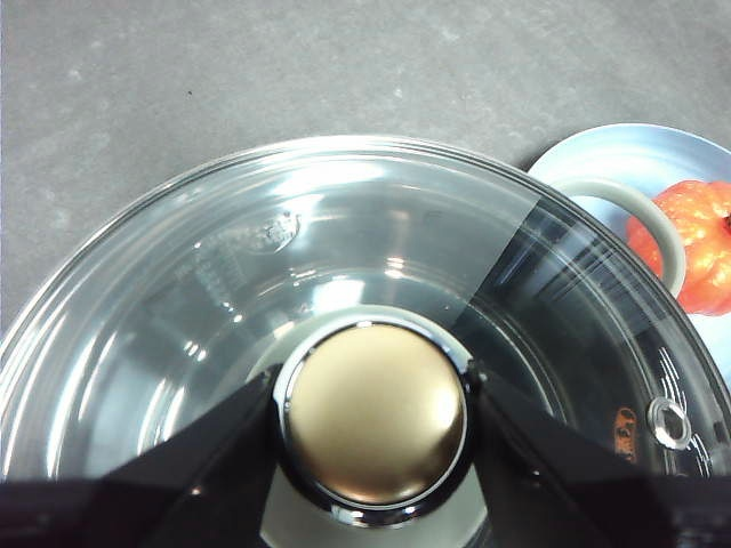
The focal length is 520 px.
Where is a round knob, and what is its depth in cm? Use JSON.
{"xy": [377, 421], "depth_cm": 10.3}
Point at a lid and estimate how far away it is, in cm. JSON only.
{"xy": [267, 240], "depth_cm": 20.7}
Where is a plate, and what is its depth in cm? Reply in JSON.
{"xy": [648, 156], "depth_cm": 37.3}
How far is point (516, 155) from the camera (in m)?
0.379
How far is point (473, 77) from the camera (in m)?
0.406
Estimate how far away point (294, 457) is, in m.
0.103
